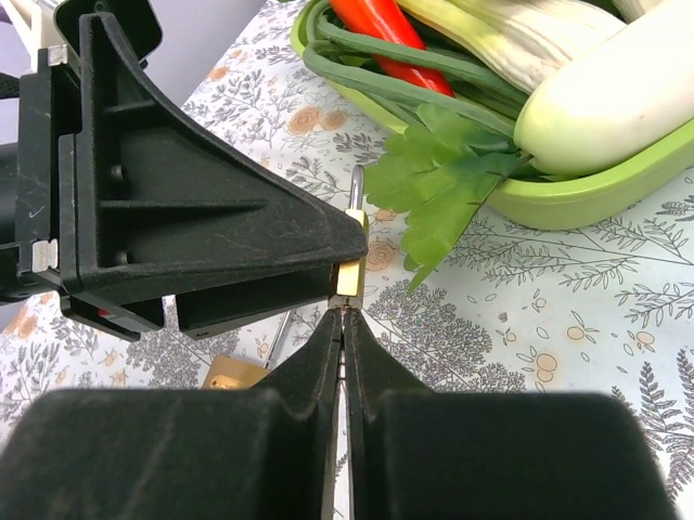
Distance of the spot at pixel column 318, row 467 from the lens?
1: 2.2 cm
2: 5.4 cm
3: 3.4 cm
2
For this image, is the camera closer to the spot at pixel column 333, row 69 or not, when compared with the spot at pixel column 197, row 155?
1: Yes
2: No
2
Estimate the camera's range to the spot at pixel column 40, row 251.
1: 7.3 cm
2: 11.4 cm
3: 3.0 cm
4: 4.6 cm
2
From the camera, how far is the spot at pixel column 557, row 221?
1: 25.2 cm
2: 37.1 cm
1
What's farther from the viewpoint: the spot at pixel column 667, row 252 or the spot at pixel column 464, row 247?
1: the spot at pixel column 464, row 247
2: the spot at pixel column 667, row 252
1
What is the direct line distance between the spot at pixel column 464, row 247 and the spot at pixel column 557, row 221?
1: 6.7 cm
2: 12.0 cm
1
